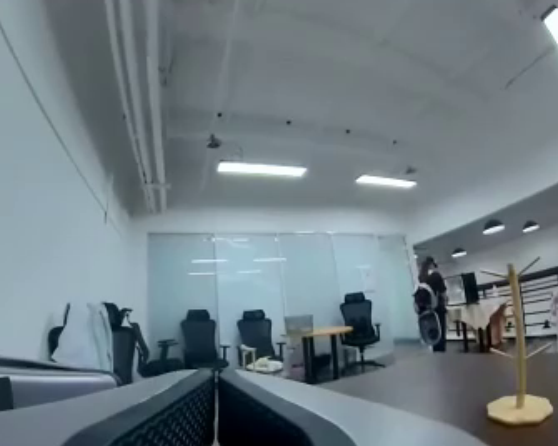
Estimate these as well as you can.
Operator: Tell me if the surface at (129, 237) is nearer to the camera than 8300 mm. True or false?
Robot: True
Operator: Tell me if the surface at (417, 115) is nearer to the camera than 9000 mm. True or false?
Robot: True
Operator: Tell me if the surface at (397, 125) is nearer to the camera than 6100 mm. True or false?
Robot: True
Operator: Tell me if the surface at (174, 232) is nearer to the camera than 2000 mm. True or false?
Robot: False
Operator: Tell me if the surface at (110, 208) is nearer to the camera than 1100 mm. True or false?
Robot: False
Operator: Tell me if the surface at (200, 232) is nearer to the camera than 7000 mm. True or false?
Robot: True
